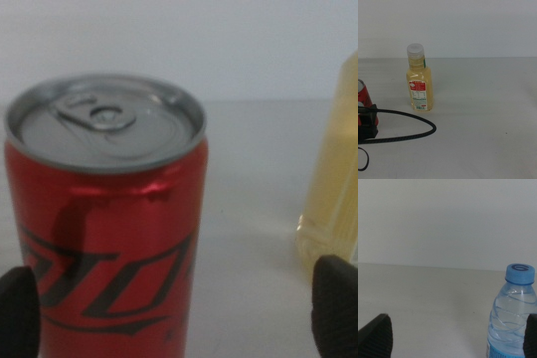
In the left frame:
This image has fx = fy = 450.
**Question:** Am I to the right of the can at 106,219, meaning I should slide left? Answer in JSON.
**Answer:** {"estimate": true}

